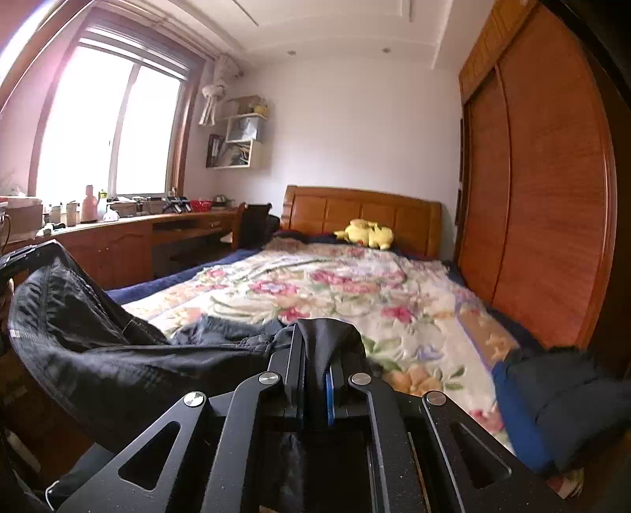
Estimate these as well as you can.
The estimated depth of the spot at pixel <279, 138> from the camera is 2.10 m.
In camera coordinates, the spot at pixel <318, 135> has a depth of 2.03 m.
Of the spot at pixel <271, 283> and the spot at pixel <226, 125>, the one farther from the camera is the spot at pixel <226, 125>.
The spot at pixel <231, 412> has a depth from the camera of 0.06 m.
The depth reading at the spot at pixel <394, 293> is 1.07 m.
